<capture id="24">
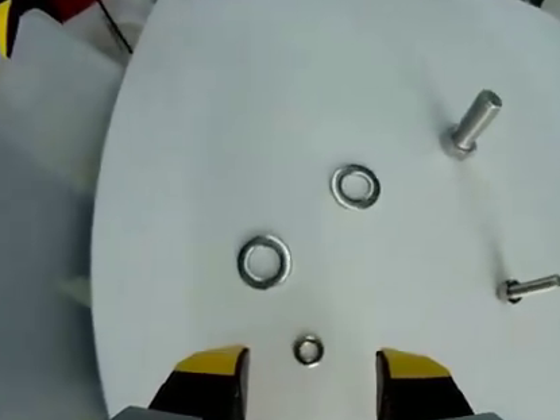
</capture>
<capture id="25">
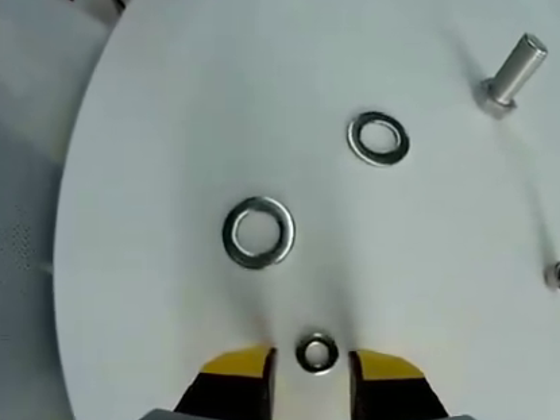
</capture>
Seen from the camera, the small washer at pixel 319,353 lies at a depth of 114 mm.
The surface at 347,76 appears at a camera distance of 162 mm.
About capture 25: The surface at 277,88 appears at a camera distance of 162 mm.
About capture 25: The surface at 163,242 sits 136 mm from the camera.
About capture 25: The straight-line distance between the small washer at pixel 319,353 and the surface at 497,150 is 158 mm.
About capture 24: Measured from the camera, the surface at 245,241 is 185 mm away.
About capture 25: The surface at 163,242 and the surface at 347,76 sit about 143 mm from each other.
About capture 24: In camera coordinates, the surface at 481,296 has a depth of 158 mm.
